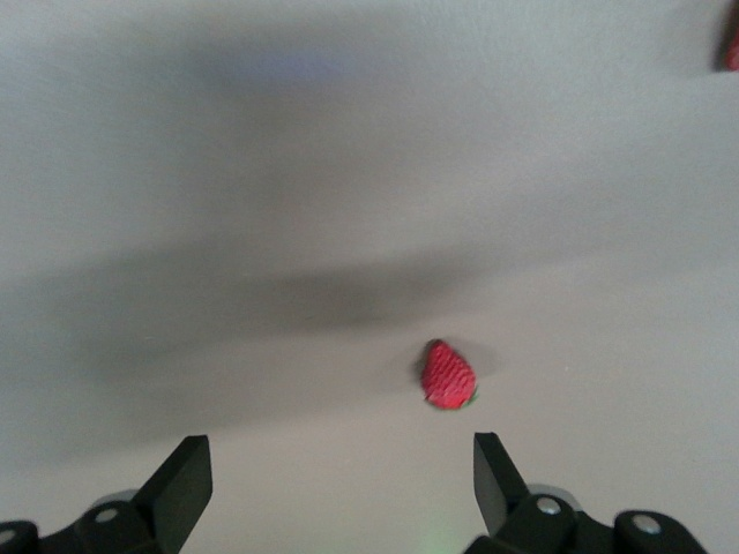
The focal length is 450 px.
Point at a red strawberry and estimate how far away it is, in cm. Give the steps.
Location: (447, 377)
Endpoints: (448, 345), (448, 409)
Span in pixels = 409 - 345 = 64 px
Real span ≈ 3.4 cm
Depth = focal length × real span / span in pixels = 450 × 3.4 / 64 = 23.9 cm
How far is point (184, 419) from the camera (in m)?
0.28
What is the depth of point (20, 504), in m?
0.33
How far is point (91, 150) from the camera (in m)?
0.19
